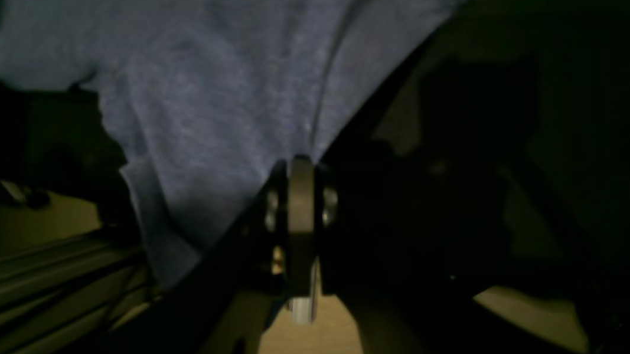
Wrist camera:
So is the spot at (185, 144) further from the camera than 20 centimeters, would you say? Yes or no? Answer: No
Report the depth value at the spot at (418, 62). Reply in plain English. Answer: Looks like 14.5 centimeters.
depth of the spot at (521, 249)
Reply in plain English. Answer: Somewhere near 14.6 centimeters.
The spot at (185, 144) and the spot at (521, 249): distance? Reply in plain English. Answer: Approximately 16.1 centimeters.
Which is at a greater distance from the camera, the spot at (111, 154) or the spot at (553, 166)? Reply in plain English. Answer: My answer is the spot at (111, 154).
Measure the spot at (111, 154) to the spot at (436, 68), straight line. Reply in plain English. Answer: Roughly 18.3 centimeters in a straight line.
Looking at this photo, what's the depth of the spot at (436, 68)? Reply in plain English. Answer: About 14.5 centimeters from the camera.
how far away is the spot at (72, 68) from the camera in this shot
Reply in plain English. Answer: The spot at (72, 68) sits about 18.0 centimeters away.
